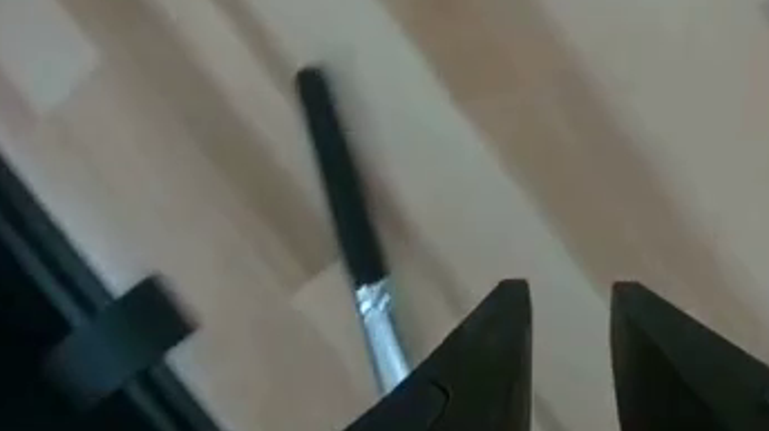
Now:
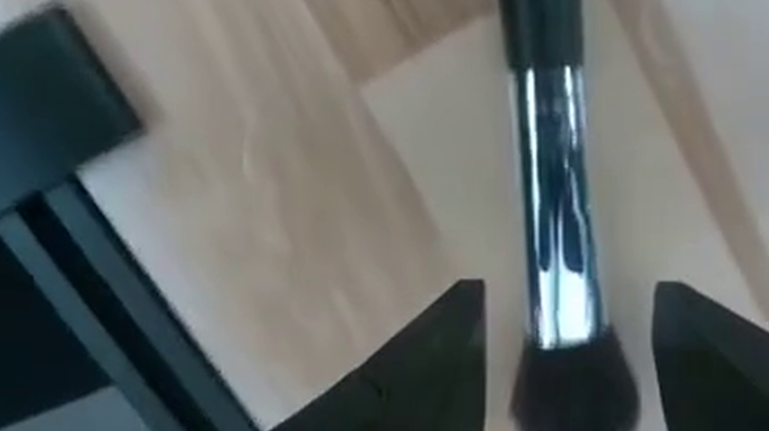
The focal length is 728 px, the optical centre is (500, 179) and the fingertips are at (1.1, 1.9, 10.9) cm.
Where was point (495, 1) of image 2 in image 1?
[339, 251]
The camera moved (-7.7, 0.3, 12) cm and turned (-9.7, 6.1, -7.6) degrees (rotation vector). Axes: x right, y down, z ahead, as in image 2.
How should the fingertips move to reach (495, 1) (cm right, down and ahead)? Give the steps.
Same point in image 1: (339, 251)
Lens distortion: small
With the camera's turn undone = (339, 251) rotated by (9.7, -6.1, 7.6) degrees = (255, 100)
Shift in x = 255 - 495 = -240 px
Pixels from centre = 255 - 500 = -245 px
Depth = (focal length · move right - pixels from centre · move ahead) / shift = (728 · (-7.7) - (-245) · 12) / (-240) = (-5605.6 - (-2940)) / (-240) = -2665.6 / (-240) = 11.1 cm
Right of the camera = (x - centre x) · depth / focal length = (495 - 500) · 11.1 / 728 = -0.1 cm
Down from the camera = (y - centre y) · depth / focal length = (1 - 179) · 11.1 / 728 = -2.7 cm
Offset = (right, down, depth) - fingertips = (-0.1, -2.7, 11.1) - (1.1, 1.9, 10.9) = (-1.2, -4.6, 0.2) cm
Between the fingers? no
